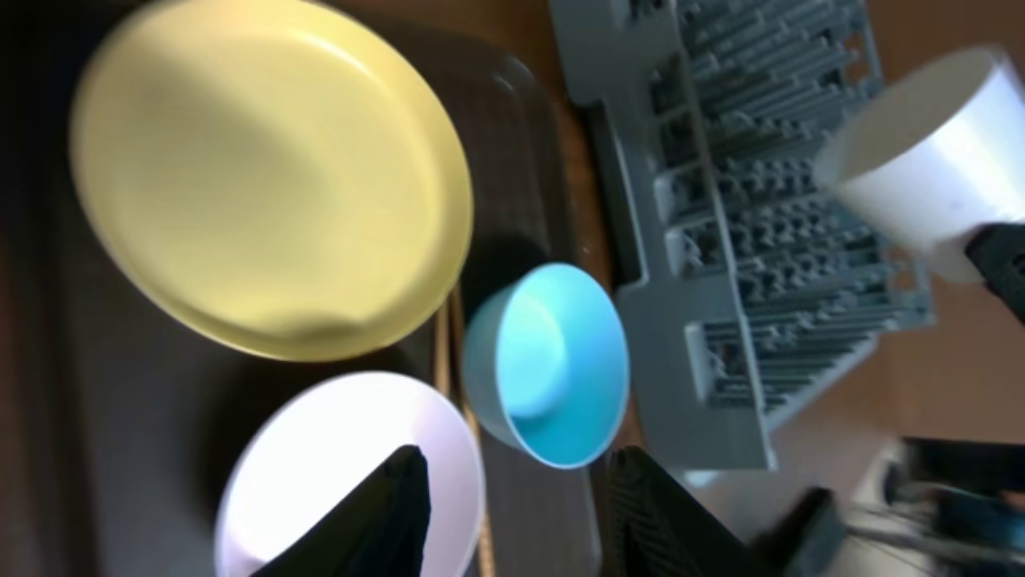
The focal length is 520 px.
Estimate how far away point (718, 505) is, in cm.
48.1
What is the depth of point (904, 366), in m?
0.814
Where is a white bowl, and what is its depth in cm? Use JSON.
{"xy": [369, 414], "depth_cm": 27.5}
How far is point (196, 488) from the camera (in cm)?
22.8
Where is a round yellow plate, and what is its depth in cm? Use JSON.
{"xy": [268, 161], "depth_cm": 26.4}
